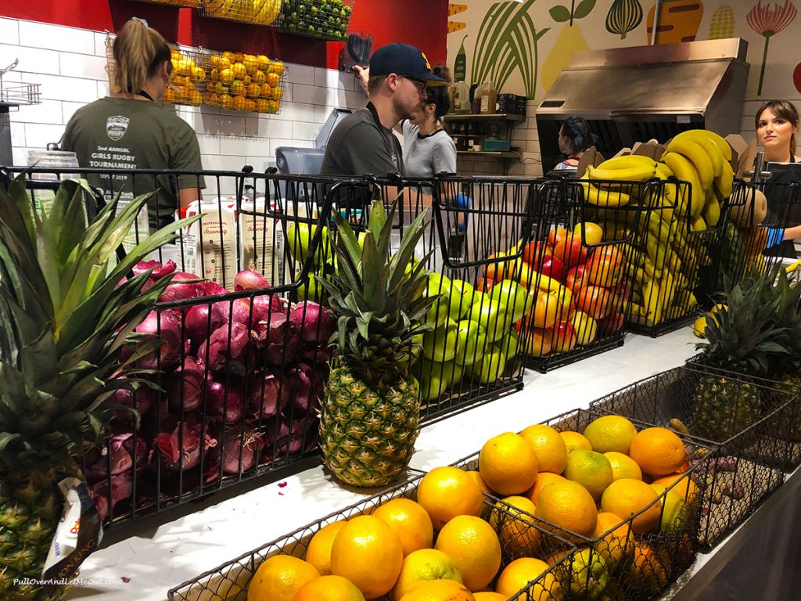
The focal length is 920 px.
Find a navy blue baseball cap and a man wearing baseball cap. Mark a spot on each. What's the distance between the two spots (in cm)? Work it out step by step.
Navy blue baseball cap: at (404, 63), depth ≈ 301.2 cm
Man wearing baseball cap: at (381, 113), depth ≈ 311.7 cm
Difference across the image ≈ 16.3 cm
Depth difference = 311.7 − 301.2 = 10.5 cm
Distance = √(difference across the image² + depth difference²) = √(16.3² + 10.5²) = 19.4 cm
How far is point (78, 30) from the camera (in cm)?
396.9
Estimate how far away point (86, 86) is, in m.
4.06
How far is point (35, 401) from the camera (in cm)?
134.8
